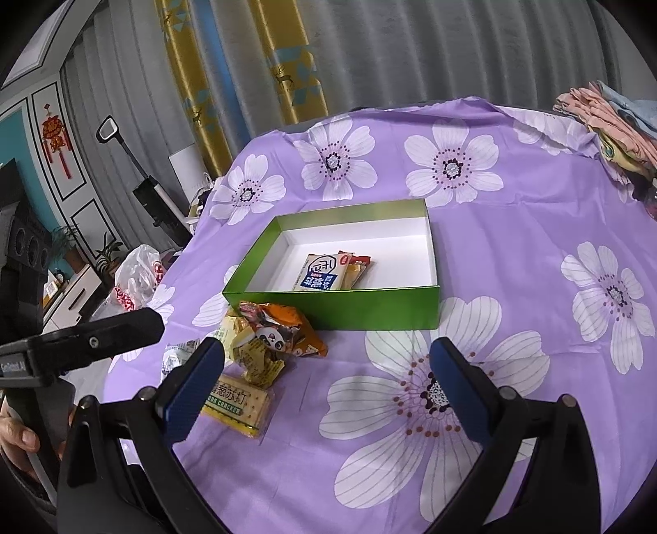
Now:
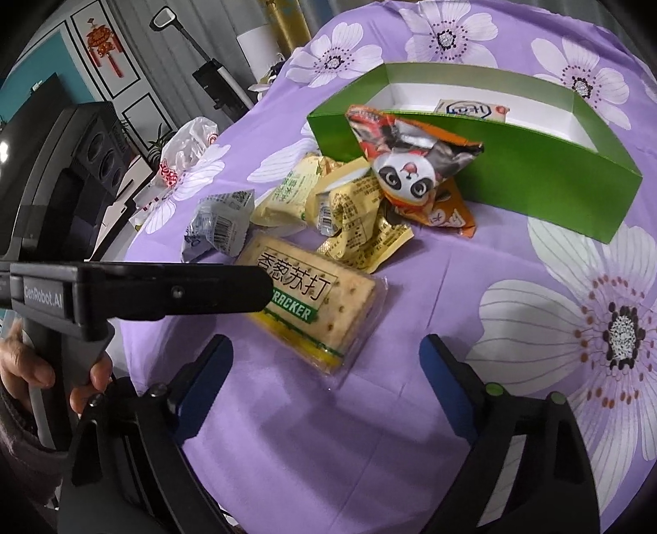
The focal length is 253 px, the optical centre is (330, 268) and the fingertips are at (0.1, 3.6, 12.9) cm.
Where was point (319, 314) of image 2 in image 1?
[243, 410]
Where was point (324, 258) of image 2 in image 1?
[242, 383]
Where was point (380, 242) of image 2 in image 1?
[270, 370]
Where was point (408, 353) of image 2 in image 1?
[291, 424]
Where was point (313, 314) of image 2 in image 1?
[240, 411]
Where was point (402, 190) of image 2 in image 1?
[271, 346]
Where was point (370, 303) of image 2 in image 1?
[267, 403]
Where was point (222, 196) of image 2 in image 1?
[181, 345]
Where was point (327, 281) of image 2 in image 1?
[245, 394]
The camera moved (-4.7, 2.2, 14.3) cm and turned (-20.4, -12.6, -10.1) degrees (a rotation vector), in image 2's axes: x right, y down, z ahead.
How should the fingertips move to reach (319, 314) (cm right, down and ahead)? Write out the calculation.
Same point in image 1: (243, 410)
Lens distortion: too large to triangulate
Depth by eye ≈ 13.0 cm
Right of the camera = (x − centre x) × depth ÷ focal length = (319 − 330) × 13.0 ÷ 253 = -0.6 cm
Down from the camera = (y − centre y) × depth ÷ focal length = (314 − 268) × 13.0 ÷ 253 = 2.4 cm
Offset = (right, down, depth) − fingertips = (-0.6, 2.4, 13.0) − (0.1, 3.6, 12.9) = (-0.7, -1.2, 0.1) cm
Is that point where the fingertips would close? maybe
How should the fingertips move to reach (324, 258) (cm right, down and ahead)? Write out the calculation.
Same point in image 1: (242, 383)
Lens distortion: too large to triangulate
Depth by eye ≈ 14.7 cm
Right of the camera = (x − centre x) × depth ÷ focal length = (324 − 330) × 14.7 ÷ 253 = -0.3 cm
Down from the camera = (y − centre y) × depth ÷ focal length = (258 − 268) × 14.7 ÷ 253 = -0.6 cm
Offset = (right, down, depth) − fingertips = (-0.3, -0.6, 14.7) − (0.1, 3.6, 12.9) = (-0.4, -4.2, 1.8) cm
Is that point where the fingertips would close? no
